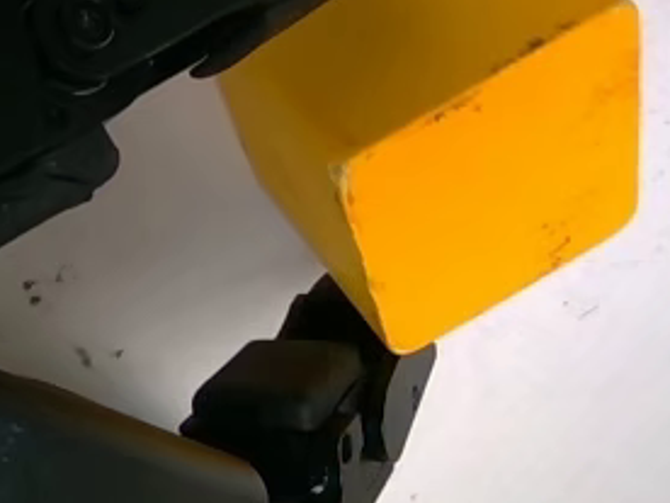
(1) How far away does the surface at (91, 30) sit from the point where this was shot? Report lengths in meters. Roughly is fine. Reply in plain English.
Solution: Estimated at 0.08 meters.
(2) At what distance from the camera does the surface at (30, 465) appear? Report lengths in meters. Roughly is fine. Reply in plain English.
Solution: 0.07 meters, roughly.
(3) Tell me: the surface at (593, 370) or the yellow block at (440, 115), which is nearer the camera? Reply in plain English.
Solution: The yellow block at (440, 115) sits closer.
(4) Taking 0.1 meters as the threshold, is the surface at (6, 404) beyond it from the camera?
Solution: No.
